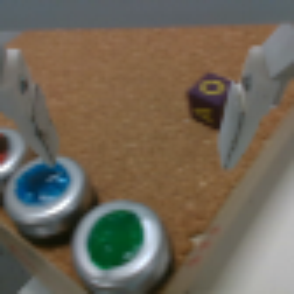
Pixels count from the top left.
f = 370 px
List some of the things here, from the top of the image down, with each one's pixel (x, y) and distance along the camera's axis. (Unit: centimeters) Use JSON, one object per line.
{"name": "purple letter cube", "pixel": [208, 99], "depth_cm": 33.6}
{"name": "silver jar red top", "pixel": [12, 148], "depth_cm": 33.6}
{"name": "silver jar green top", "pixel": [124, 246], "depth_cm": 25.0}

